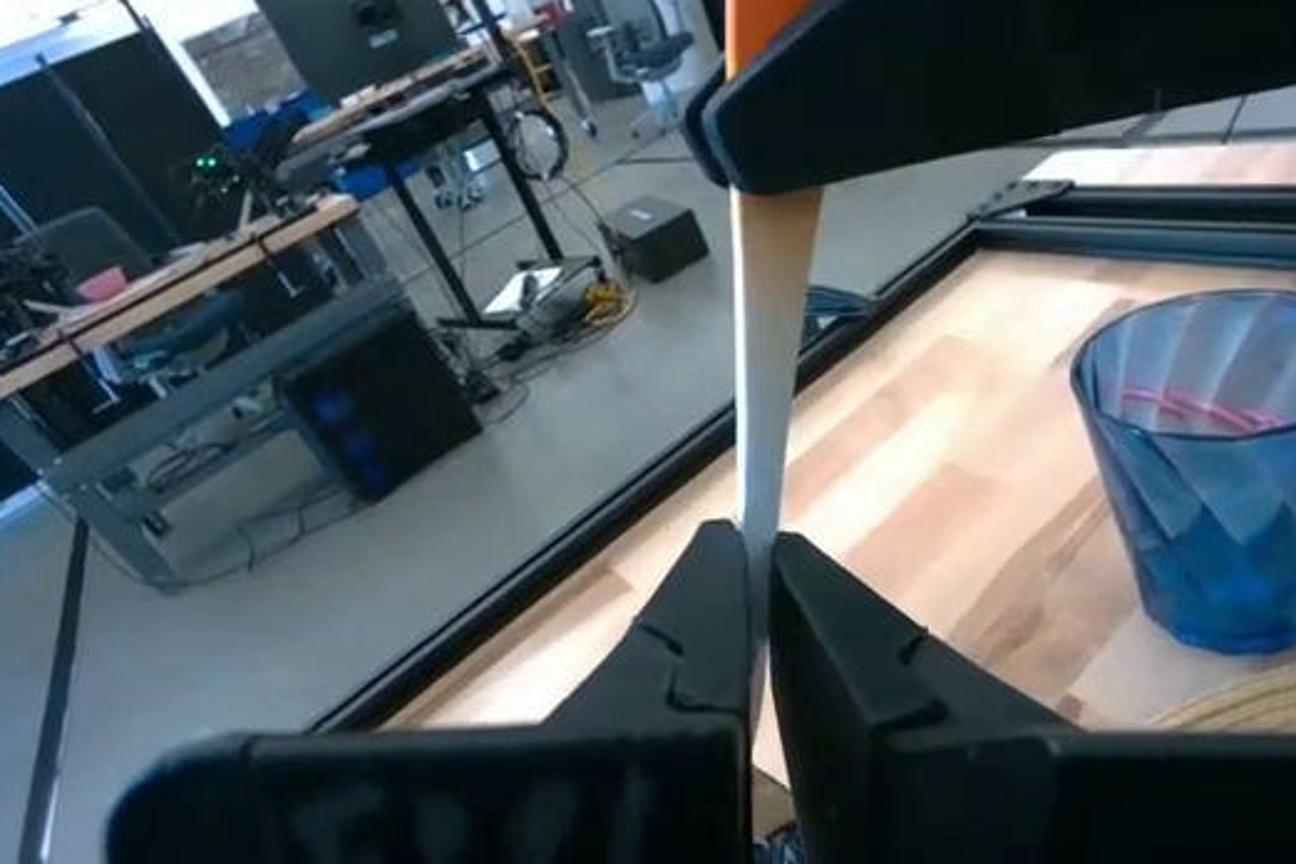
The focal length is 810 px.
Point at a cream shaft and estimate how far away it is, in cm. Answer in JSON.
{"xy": [760, 343], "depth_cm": 9.4}
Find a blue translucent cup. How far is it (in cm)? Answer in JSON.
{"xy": [1232, 470], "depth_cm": 24.8}
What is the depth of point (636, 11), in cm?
460.1
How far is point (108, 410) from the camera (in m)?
2.739
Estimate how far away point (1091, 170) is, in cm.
67.1
